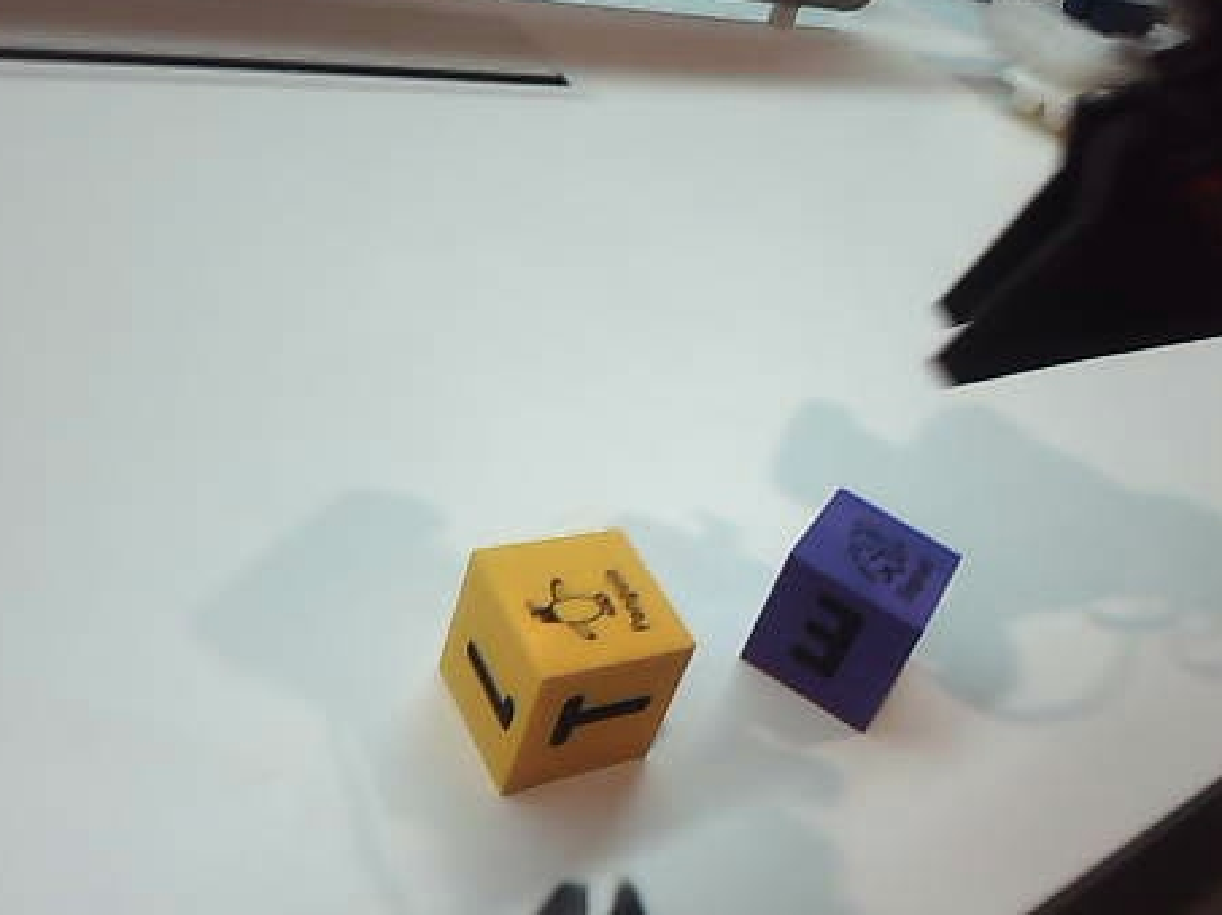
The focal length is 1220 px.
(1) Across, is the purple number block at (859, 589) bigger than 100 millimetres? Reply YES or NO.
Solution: NO
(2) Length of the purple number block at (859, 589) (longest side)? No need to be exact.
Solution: 69 millimetres
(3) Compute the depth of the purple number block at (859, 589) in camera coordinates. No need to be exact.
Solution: 400 millimetres
